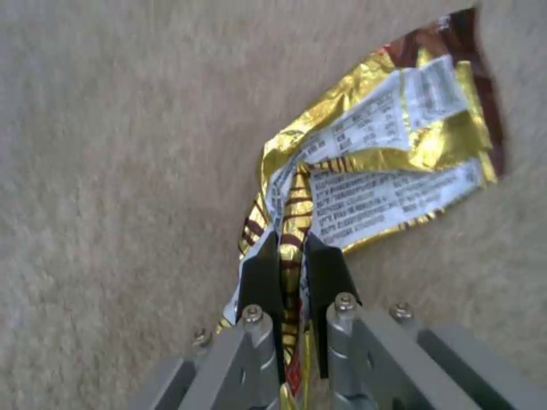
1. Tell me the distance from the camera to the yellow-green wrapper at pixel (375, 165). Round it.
0.14 m
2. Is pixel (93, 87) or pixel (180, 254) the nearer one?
pixel (180, 254)
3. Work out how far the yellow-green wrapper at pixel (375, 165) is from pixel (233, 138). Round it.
0.08 m
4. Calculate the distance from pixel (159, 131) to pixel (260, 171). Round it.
0.06 m
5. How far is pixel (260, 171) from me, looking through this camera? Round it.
0.14 m
